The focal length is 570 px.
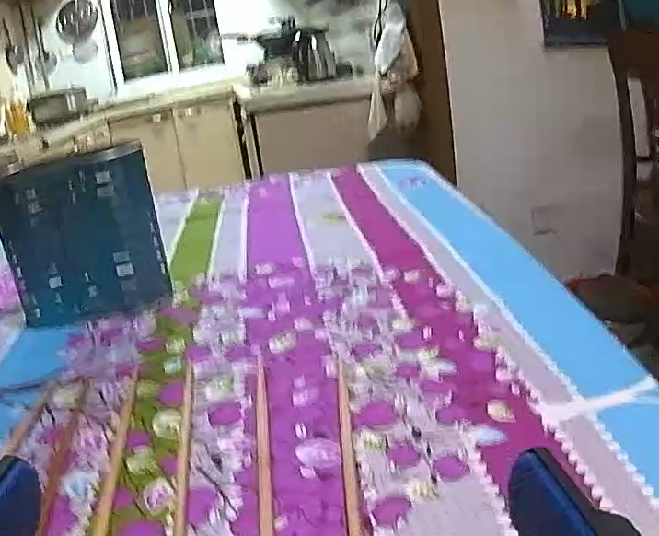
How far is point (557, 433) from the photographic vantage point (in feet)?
0.908

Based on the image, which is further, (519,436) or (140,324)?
(140,324)

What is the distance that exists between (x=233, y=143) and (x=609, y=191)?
212.4 cm

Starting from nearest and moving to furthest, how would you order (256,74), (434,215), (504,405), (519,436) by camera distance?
1. (519,436)
2. (504,405)
3. (434,215)
4. (256,74)

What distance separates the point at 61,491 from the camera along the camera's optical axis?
26.9cm

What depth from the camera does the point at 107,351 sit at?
41.4 centimetres

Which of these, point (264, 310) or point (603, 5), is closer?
point (264, 310)

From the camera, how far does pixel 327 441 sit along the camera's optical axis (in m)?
0.296

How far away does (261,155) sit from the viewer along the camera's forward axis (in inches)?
73.84

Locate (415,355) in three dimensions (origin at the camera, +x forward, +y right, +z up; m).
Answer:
(0.368, 0.057, -0.057)

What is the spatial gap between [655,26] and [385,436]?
220.9 centimetres

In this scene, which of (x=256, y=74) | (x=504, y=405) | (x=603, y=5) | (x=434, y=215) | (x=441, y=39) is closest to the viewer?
(x=504, y=405)

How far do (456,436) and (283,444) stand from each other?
0.310 feet

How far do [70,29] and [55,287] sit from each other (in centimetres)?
346.1

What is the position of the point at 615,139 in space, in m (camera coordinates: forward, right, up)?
(1.781, 1.013, 0.461)

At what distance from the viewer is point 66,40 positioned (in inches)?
125.75

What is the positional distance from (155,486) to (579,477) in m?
0.217

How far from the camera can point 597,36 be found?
1.682 meters

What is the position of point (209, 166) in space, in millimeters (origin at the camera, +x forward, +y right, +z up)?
(3255, -701, 607)

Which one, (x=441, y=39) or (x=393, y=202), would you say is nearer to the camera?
(x=393, y=202)

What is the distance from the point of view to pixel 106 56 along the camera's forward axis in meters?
3.308

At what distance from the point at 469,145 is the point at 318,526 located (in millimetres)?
1582

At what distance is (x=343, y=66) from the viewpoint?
2.565 m
